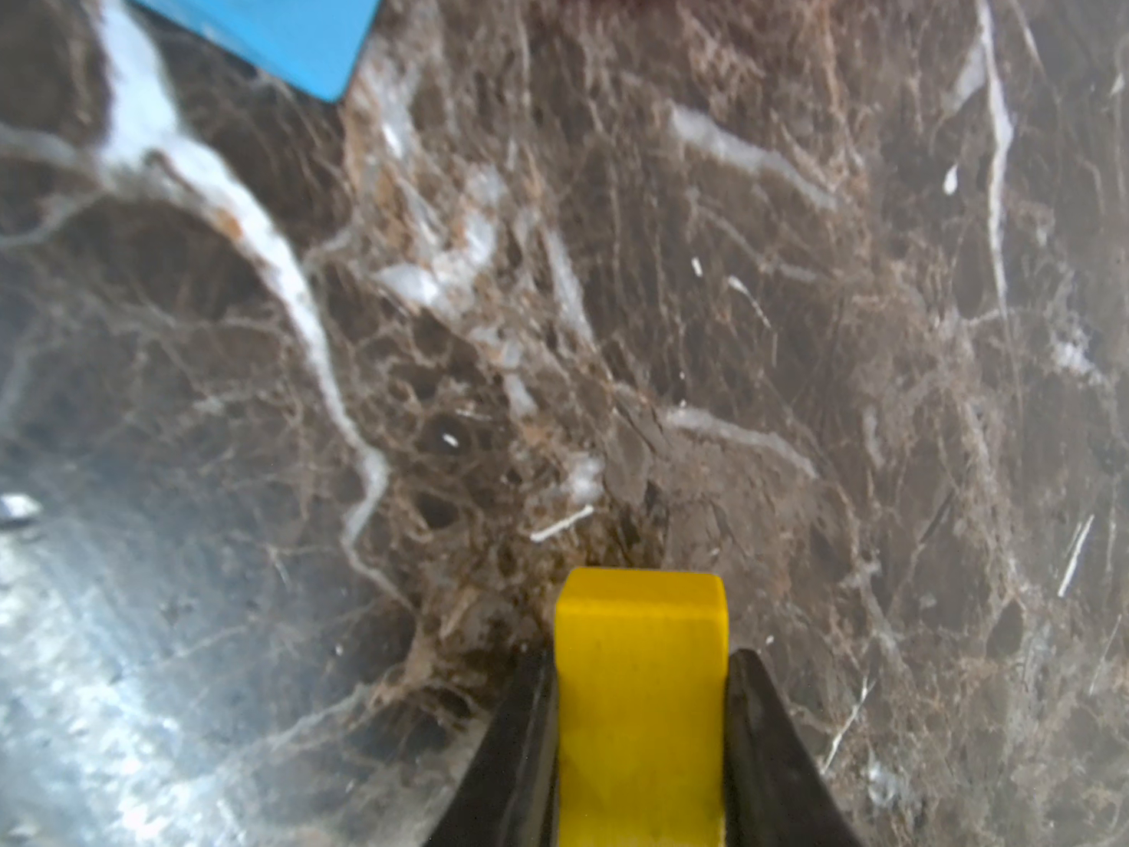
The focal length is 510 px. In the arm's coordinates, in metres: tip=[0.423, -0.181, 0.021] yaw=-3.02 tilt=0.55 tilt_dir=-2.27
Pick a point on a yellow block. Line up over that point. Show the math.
Yellow block: at (639, 624)
Spot straight below the gripper: (636, 677)
Error right in the picture ≈ -0.004 m
Error up in the picture ≈ 0.016 m
Picture right, in the arm's axes = (cos(yaw), sin(yaw)) = (cos(-3.02), sin(-3.02)) = (-0.993, -0.121)
Picture up, in the arm's axes = (-sin(yaw), cos(yaw)) = (0.121, -0.993)
Move = error right × picture right + error up × picture up = -0.004 × (-0.993, -0.121) + 0.016 × (0.121, -0.993) = (0.006, -0.015) m
Goal = tip + move = (0.423, -0.181) + (0.006, -0.015) = (0.429, -0.196) m
Length of the move = √(0.006² + (-0.015)²) = 0.016 m
Lined up before moving (within 0.02 m)? 0.016 < 0.02, so yes
